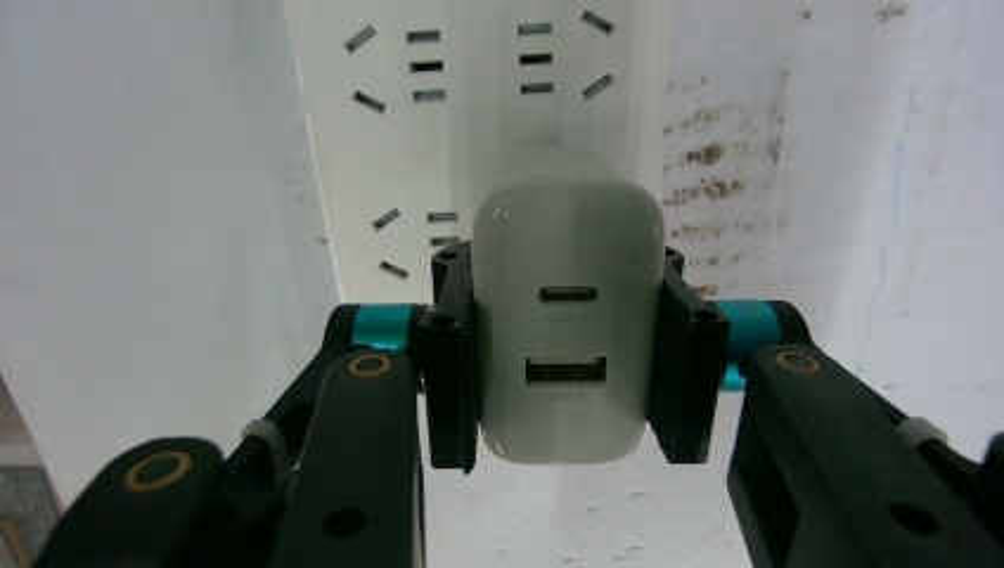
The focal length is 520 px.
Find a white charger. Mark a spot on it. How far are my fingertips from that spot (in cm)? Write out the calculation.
Where the fingertips would meet: at (541, 323), depth ≈ 11.2 cm
White charger: at (567, 244), depth ≈ 8.9 cm
Ahead = object depth - fingertip depth = 8.9 - 11.2 = -2.3 cm
Right of the fingertips ≈ 0.2 cm
Down from the fingertips ≈ -1.5 cm
Straight-line distance = sqrt(ahead^2 + right^2 + down^2) = sqrt((-2.3)^2 + 0.2^2 + (-1.5)^2) = 2.8 cm
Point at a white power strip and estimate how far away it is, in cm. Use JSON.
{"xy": [443, 81], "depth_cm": 11.7}
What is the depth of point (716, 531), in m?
0.206
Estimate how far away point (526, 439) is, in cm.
10.0
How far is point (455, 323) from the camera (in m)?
0.083
